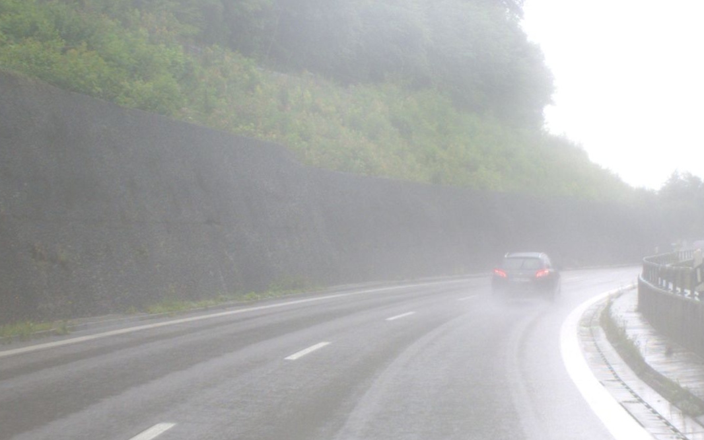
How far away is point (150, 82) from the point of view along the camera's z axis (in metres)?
68.1

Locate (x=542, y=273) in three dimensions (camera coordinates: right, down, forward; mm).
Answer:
(5261, 1463, 62269)

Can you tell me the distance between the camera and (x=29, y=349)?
107ft

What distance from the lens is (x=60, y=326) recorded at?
125 ft

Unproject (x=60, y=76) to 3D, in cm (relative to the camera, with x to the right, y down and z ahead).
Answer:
(-615, -299, 4809)

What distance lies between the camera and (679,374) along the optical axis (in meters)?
26.0

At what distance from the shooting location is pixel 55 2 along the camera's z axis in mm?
72068

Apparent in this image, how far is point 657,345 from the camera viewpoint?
31.4 meters

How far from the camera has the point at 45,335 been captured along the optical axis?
3651 cm

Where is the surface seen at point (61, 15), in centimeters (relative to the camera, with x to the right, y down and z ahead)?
(-857, -598, 6725)

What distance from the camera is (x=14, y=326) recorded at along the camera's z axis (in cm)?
3505

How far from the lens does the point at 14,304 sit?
38131 mm
